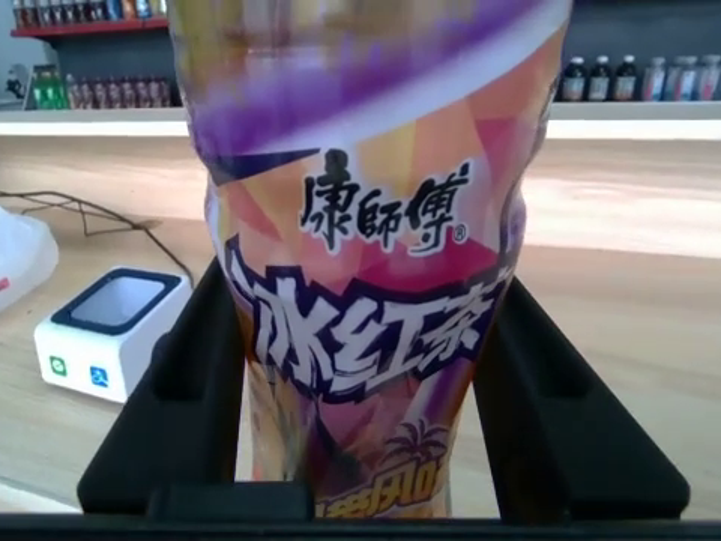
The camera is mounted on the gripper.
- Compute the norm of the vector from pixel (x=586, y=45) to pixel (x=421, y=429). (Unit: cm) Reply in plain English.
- The actual distance between pixel (x=586, y=45) and pixel (x=421, y=429) is close to 194.2 cm.
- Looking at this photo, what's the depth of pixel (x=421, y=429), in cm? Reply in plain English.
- Judging by eye, pixel (x=421, y=429) is 9.7 cm from the camera.
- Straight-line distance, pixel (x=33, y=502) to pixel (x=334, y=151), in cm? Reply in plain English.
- Taking depth into account, pixel (x=33, y=502) and pixel (x=334, y=151) are 34.6 cm apart.
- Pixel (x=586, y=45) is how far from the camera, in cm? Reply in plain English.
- From the viewpoint of this photo, pixel (x=586, y=45) is 170.9 cm away.
